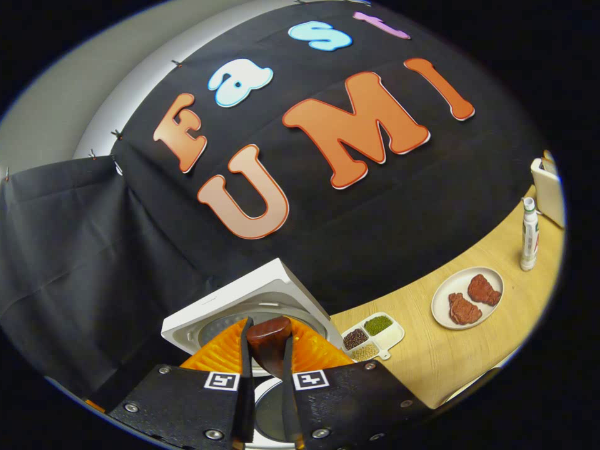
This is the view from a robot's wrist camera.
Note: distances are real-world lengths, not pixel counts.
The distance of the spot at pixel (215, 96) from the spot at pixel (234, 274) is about 78.6cm.
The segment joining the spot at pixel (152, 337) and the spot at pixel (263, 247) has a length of 55.1cm.
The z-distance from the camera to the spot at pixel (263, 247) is 70.8cm.
